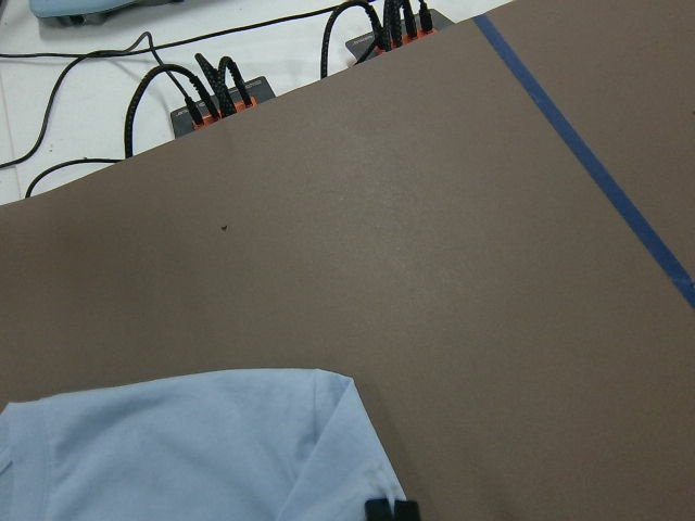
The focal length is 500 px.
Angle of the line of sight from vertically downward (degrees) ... 24°
